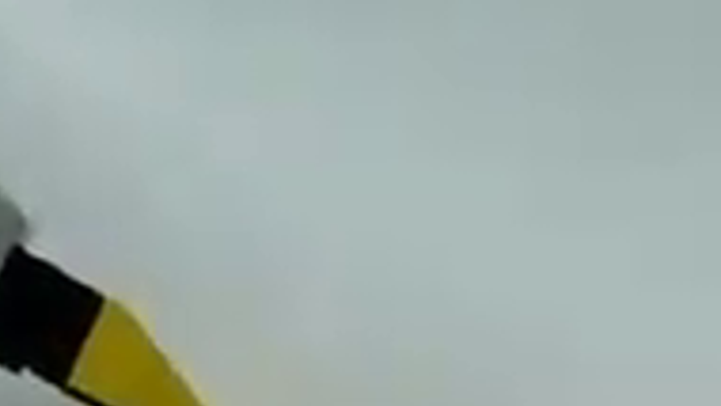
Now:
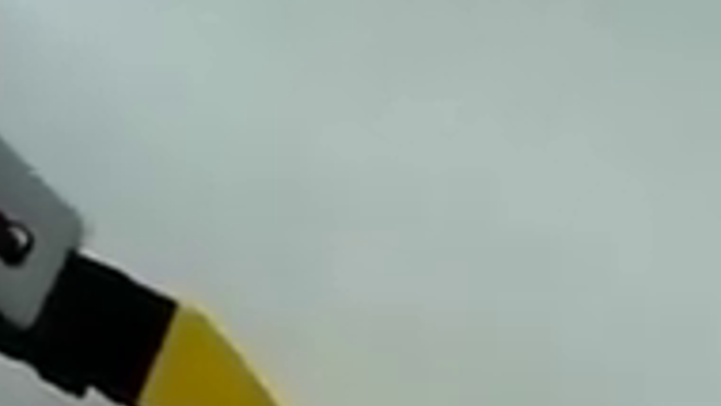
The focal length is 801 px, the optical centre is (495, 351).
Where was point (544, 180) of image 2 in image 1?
[462, 194]
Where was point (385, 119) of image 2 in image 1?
[322, 140]
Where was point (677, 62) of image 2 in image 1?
[592, 87]
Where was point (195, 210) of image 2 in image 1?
[145, 222]
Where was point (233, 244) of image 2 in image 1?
[177, 253]
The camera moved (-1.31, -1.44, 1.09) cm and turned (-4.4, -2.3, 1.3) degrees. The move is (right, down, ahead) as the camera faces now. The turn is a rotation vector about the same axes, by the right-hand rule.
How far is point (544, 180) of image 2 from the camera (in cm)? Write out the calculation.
Match in image 1: (462, 194)
Lens distortion: small
Corrected for the turn = (462, 194) rotated by (4.4, 2.3, -1.3) degrees = (490, 130)
Shift in x = 490 - 544 = -54 px
Pixels from centre = 490 - 495 = -5 px
Depth = (focal length × move right - pixels from centre × move ahead) / shift = (801 × (-1.31) - (-5) × 1.09) / (-54) = (-1049.31 - (-5.45)) / (-54) = -1043.86 / (-54) = 19.3 cm
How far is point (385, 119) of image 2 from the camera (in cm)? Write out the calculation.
Match in image 1: (322, 140)
Lens distortion: too large to triangulate
Estimated depth ≈ 21.0 cm
